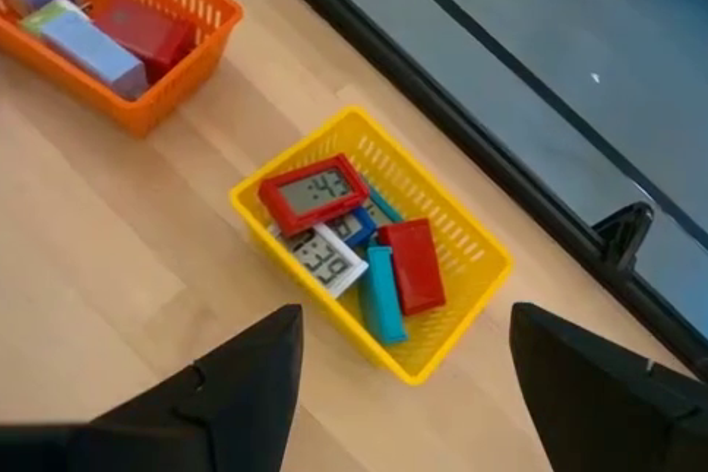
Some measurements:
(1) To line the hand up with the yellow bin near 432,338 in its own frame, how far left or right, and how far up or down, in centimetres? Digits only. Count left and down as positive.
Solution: [-2.9, 10.4]
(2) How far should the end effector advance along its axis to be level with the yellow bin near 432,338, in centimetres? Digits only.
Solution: 16.2
